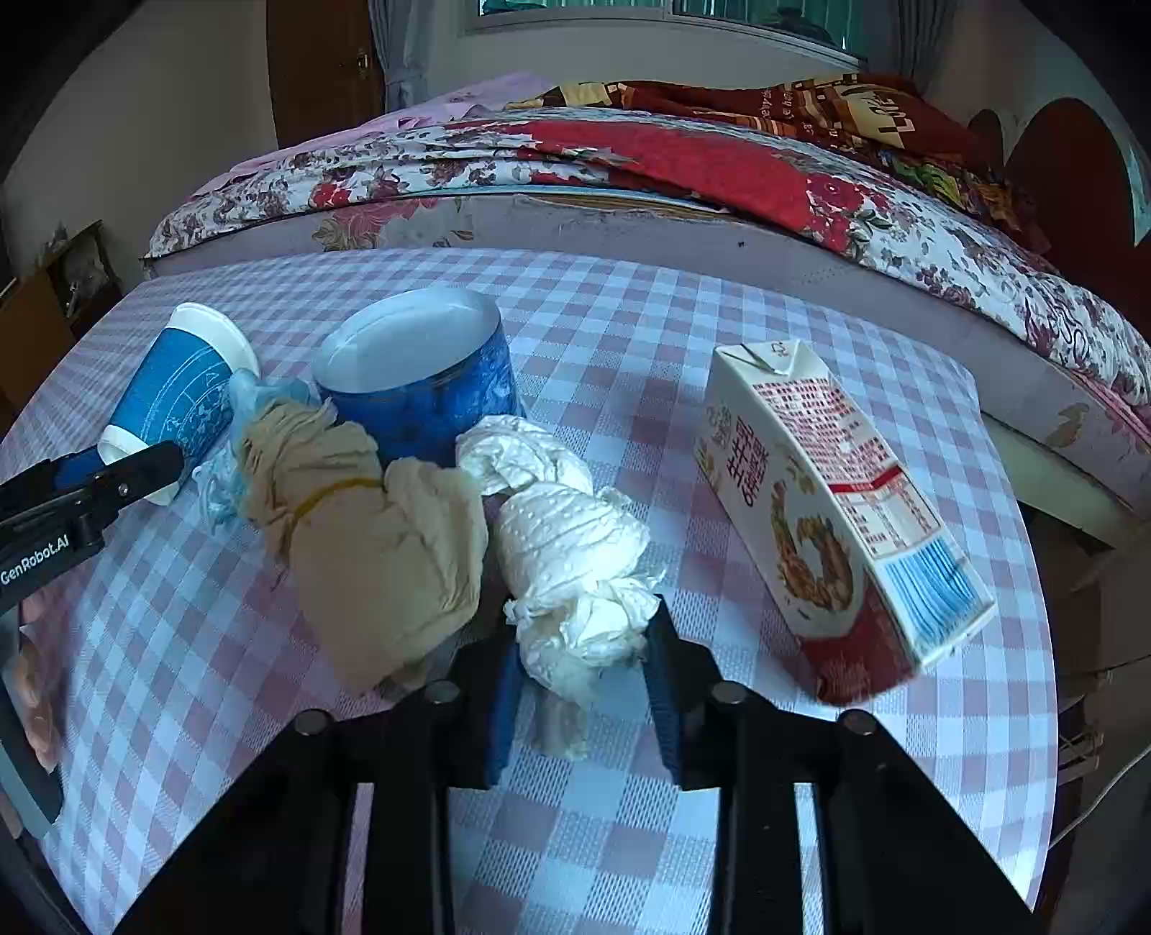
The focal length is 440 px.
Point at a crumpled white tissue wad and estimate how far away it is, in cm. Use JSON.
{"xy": [567, 546], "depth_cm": 9.7}
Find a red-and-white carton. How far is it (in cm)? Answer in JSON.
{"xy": [821, 503], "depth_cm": 9.5}
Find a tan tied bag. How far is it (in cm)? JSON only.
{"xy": [375, 546], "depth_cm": 9.8}
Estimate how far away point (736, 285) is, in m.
0.260
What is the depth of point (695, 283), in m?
0.259
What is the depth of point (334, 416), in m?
0.117
